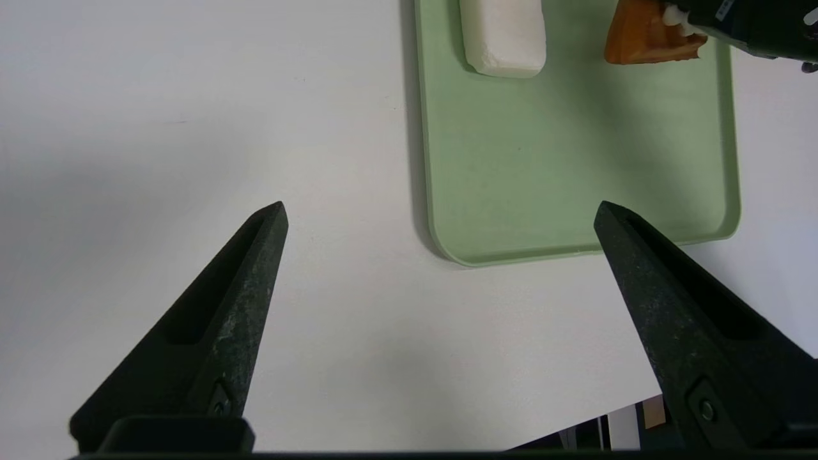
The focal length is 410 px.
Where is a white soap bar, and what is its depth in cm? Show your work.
Location: (503, 24)
Endpoints: (464, 38), (545, 38)
Size in the image = 545 - 464 = 81 px
True size ~ 6.1 cm
Depth = focal length * true size / size in the image = 410 * 6.1 / 81 = 30.9 cm
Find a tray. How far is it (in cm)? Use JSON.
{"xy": [566, 139], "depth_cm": 34.2}
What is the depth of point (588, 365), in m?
0.350
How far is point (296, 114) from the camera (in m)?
0.252
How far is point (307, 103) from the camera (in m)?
0.255
